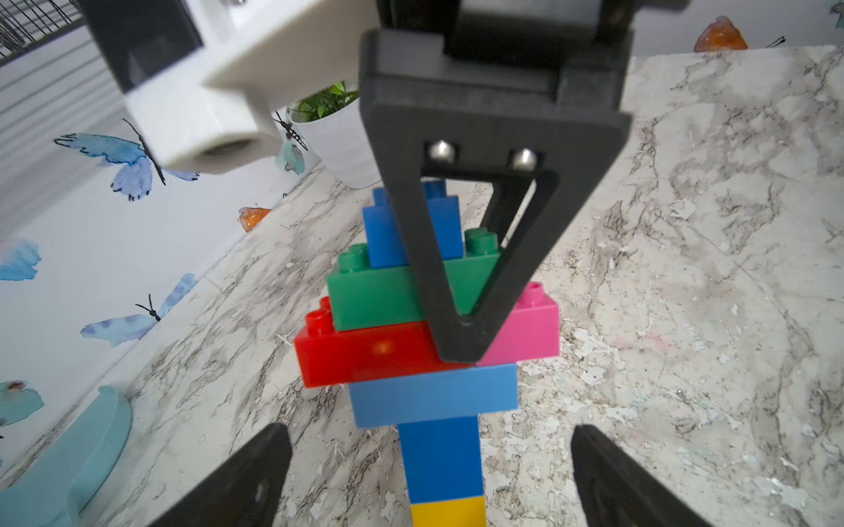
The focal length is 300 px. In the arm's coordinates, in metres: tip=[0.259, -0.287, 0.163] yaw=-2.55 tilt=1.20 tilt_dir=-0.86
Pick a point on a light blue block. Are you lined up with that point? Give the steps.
Light blue block: pixel (434, 401)
Where the gripper would land if it went straight down: (454, 461)
Offset right in the image ≈ 0.001 m
Offset up in the image ≈ 0.012 m
Image right, in the arm's axes = (cos(yaw), sin(yaw)) = (cos(-2.55), sin(-2.55)) = (-0.830, -0.558)
Image up, in the arm's axes = (-sin(yaw), cos(yaw)) = (0.558, -0.830)
Move = offset right × image right + offset up × image up = 0.001 × (-0.830, -0.558) + 0.012 × (0.558, -0.830) = (0.006, -0.011) m
Target = tip + move = (0.259, -0.287) + (0.006, -0.011) = (0.265, -0.298) m
Distance to move = √(0.006² + (-0.011)²) = 0.013 m
Lined up (within 0.02 m)? 0.013 < 0.02, so yes
